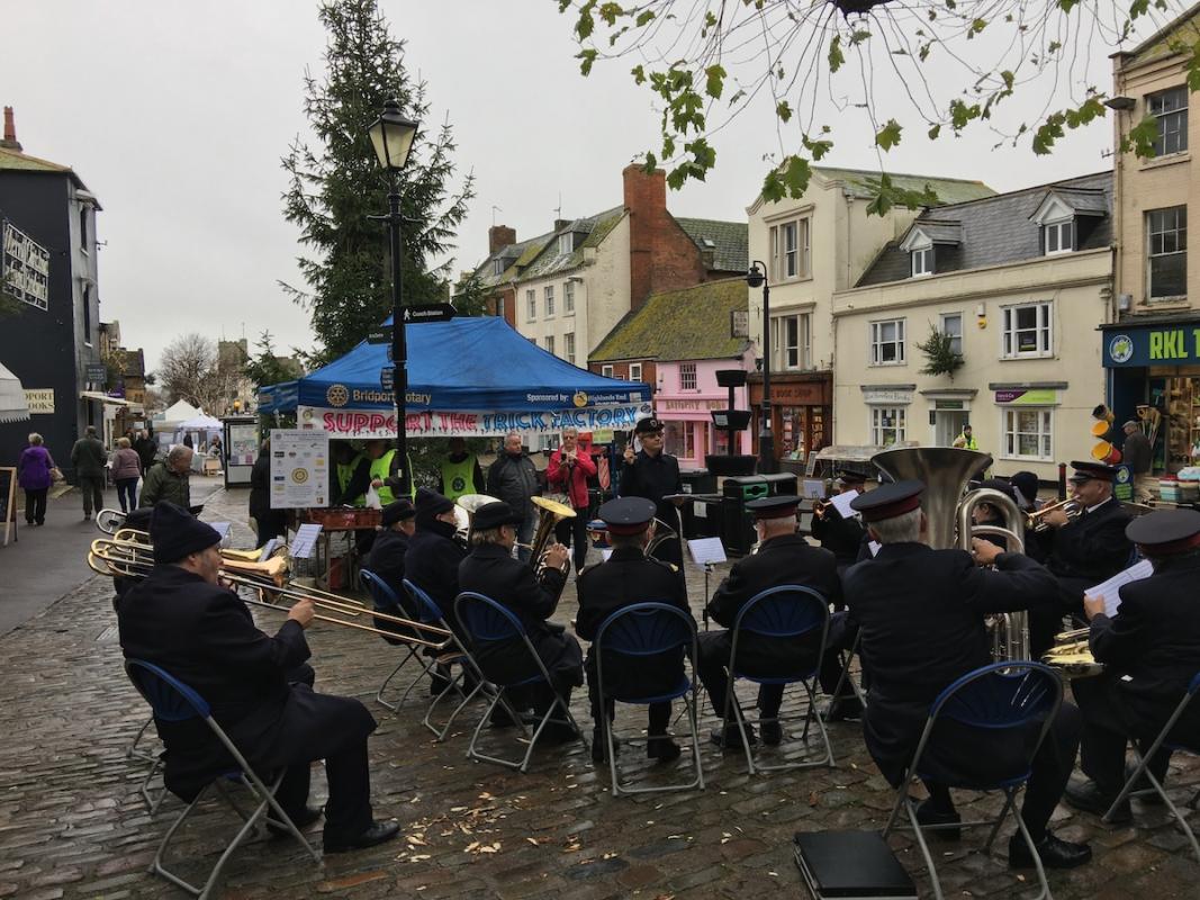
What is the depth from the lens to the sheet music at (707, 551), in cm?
636.7
